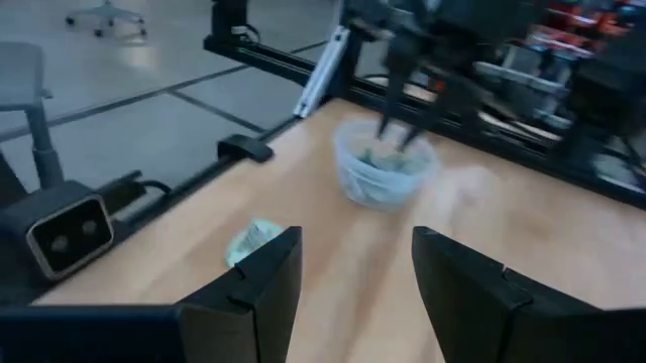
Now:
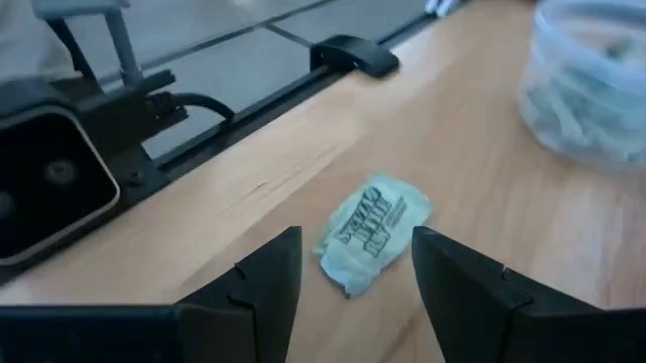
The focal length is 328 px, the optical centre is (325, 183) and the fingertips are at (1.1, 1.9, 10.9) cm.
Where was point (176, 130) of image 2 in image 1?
[138, 201]
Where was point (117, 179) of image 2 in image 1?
[112, 230]
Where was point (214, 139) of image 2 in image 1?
[159, 204]
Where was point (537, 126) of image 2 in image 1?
[346, 188]
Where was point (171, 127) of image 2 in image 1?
[137, 200]
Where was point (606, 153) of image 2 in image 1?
[378, 201]
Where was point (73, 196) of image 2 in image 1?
[91, 239]
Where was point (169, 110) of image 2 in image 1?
[137, 191]
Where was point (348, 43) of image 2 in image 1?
[241, 141]
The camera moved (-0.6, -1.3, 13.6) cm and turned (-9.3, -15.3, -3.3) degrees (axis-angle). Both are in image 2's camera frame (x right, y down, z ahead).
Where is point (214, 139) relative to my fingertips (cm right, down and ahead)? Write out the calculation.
Same point in image 1: (159, 204)
Lens distortion: small
Without the rotation = (159, 204) rotated by (9.3, 15.3, 3.3) degrees = (258, 144)
Shift in x = 258 − 214 = 44 px
Pixels from centre = 258 − 325 = -67 px
Depth = (focal length × move right − pixels from centre × move ahead) / shift = (328 × (-0.6) − (-67) × 13.6) / 44 = (-196.8 − (-911.2)) / 44 = 714.4 / 44 = 16.2 cm
Right of the camera = (x − centre x) × depth / focal length = (214 − 325) × 16.2 / 328 = -5.5 cm
Down from the camera = (y − centre y) × depth / focal length = (139 − 183) × 16.2 / 328 = -2.2 cm
From the fingertips = (right, down, depth) − fingertips = (-5.5, -2.2, 16.2) − (1.1, 1.9, 10.9) = (-6.6, -4.1, 5.3) cm
Between the fingers? no
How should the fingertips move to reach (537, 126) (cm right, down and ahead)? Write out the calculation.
Same point in image 1: (346, 188)
Lens distortion: small
Without the rotation = (346, 188) rotated by (9.3, 15.3, 3.3) degrees = (440, 137)
Shift in x = 440 − 537 = -97 px
Pixels from centre = 440 − 325 = 115 px
Depth = (focal length × move right − pixels from centre × move ahead) / shift = (328 × (-0.6) − 115 × 13.6) / (-97) = (-196.8 − 1564) / (-97) = -1760.8 / (-97) = 18.2 cm
Right of the camera = (x − centre x) × depth / focal length = (537 − 325) × 18.2 / 328 = 11.8 cm
Down from the camera = (y − centre y) × depth / focal length = (126 − 183) × 18.2 / 328 = -3.2 cm
From the fingertips = (right, down, depth) − fingertips = (11.8, -3.2, 18.2) − (1.1, 1.9, 10.9) = (10.7, -5.1, 7.3) cm
Between the fingers? no
